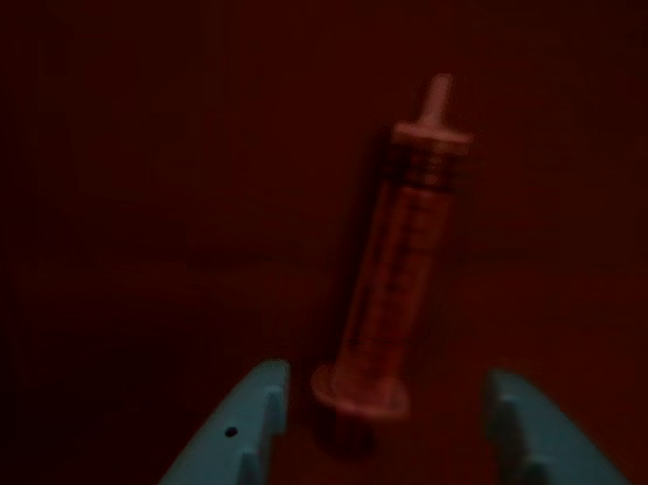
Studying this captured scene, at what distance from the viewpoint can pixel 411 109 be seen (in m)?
0.167

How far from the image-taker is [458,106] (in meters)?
0.168

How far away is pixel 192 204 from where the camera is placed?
182 millimetres

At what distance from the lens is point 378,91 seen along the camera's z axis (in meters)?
0.164

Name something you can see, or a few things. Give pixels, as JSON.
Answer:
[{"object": "syringe", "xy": [401, 255]}]
